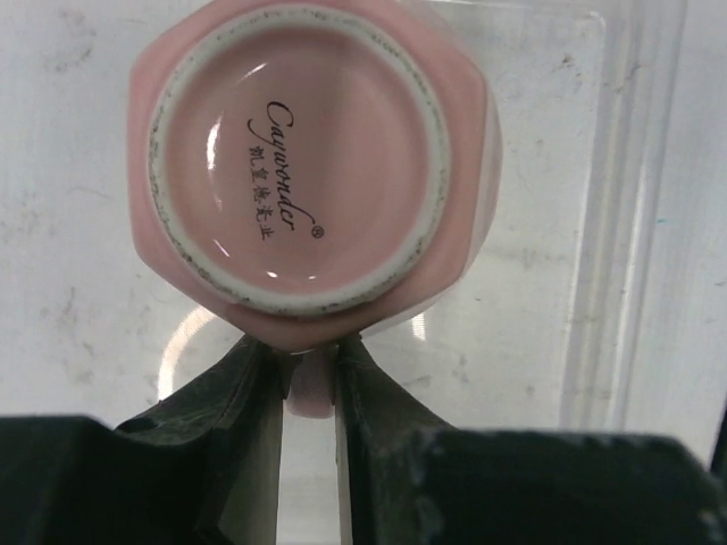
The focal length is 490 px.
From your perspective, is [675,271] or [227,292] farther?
[675,271]

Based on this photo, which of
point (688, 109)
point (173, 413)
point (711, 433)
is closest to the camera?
point (173, 413)

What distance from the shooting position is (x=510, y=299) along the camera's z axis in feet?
0.716

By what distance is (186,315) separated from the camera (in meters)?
0.202

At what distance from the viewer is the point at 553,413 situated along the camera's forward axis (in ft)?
0.752

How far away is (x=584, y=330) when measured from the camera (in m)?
0.225

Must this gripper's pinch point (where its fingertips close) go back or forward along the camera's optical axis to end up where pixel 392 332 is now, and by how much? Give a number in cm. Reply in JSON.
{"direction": "forward", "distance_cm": 6.6}

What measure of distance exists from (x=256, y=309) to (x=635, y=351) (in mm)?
199

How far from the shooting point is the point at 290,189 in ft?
0.310

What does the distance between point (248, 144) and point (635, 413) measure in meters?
0.223

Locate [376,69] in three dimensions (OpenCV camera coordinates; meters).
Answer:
(0.002, -0.036, 0.088)

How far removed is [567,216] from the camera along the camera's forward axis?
0.216 metres

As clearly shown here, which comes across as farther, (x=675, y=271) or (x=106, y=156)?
(x=675, y=271)

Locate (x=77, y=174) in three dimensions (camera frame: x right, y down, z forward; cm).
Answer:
(-11.4, -3.9, 18.8)

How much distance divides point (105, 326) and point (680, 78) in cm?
26.1

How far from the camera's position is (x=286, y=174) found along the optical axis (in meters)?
0.094

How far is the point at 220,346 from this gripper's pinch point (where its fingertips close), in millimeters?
73

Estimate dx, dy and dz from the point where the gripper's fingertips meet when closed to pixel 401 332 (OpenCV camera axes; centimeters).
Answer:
(3.3, 0.7, 6.6)

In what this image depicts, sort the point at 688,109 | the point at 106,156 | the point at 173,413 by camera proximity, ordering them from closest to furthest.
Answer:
the point at 173,413, the point at 106,156, the point at 688,109

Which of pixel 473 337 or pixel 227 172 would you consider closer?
pixel 227 172

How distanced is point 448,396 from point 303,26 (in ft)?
0.576

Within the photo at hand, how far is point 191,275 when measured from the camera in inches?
3.54

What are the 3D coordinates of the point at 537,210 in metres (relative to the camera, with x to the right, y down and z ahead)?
(0.073, -0.026, 0.214)

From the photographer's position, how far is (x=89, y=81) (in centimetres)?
18.3

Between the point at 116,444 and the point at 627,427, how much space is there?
9.95 inches

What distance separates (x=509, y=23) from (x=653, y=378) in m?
0.168

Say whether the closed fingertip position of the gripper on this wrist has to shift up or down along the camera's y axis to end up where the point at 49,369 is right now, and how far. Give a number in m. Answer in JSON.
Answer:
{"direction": "down", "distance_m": 0.023}
